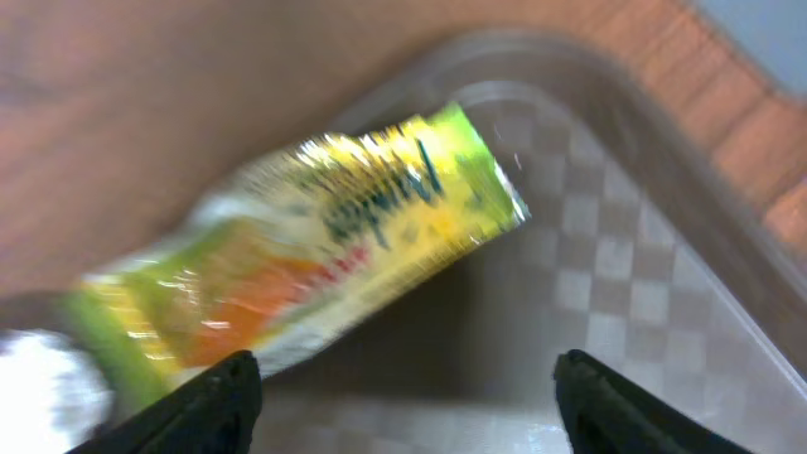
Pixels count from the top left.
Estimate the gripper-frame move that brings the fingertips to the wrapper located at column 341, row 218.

1.8 cm to the left, 2.3 cm up, 3.4 cm forward.

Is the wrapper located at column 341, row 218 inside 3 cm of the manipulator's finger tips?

No.

